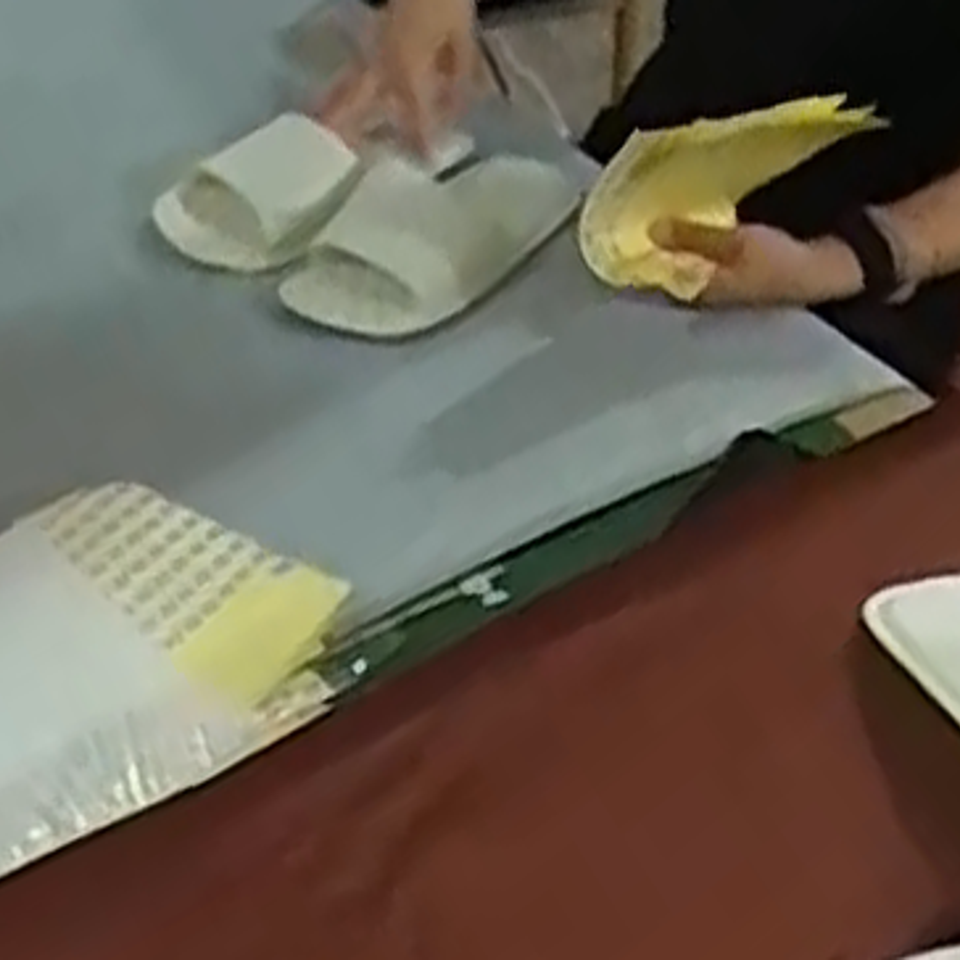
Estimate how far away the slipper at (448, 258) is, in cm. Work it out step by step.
Opposite edges: (330, 330), (522, 156)
Real span across the line of sight: about 16.2 cm
Apparent span = sqrt((522 - 330)^2 + (330 - 156)^2) = 259 px
Focal length: about 1760 px
Depth = focal length * real span / apparent span = 1760 * 16.2 / 259 = 110.1 cm
